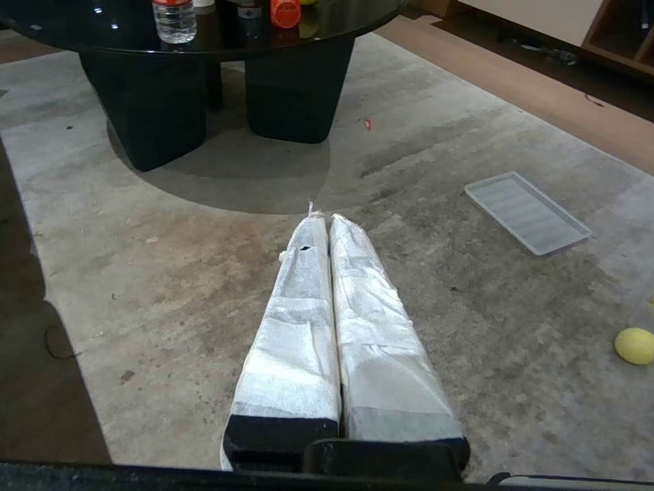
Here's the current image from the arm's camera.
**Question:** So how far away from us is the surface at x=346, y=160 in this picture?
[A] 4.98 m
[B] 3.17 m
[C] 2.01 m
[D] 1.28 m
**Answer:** D

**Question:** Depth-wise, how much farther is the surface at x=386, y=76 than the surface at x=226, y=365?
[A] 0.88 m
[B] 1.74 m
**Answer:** A

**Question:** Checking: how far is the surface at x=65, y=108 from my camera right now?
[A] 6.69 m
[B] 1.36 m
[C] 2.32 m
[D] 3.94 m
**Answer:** B

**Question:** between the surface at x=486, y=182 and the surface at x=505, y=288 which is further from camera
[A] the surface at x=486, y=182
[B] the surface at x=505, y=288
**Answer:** A

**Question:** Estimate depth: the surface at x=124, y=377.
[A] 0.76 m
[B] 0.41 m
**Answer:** A

